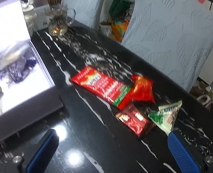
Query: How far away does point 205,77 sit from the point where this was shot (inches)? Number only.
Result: 51.7
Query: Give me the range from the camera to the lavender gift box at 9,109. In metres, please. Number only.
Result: 0.172
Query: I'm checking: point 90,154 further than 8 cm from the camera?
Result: Yes
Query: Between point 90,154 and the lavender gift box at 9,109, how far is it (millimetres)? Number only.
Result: 148
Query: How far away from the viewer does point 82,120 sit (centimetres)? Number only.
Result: 23.5
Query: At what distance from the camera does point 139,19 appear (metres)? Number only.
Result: 0.573
